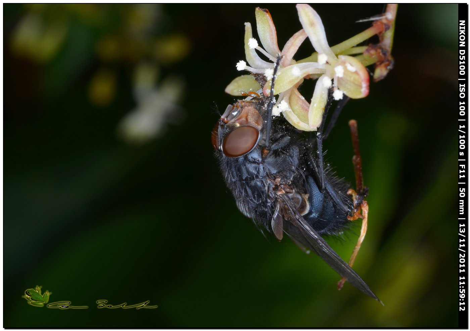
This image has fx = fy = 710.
depth of the black fly
[A] 38 mm
[B] 21 mm
-> [A]
Tell me the distance from the viewpoint to point column 165, row 67.
[A] 27 mm
[B] 54 mm
-> [B]
I want to know how far point column 445, row 109 is from the camera.
[A] 11 mm
[B] 49 mm
[C] 18 mm
[D] 29 mm
-> [B]
Point column 445, row 109 is how far from the black fly @ column 283, row 180 (mm)? A rough figure will do.
-> 16 mm
If you stretched a string from point column 199, row 269 straight to point column 201, row 107, how long would it be (mm)? A rough figure will do.
-> 12 mm
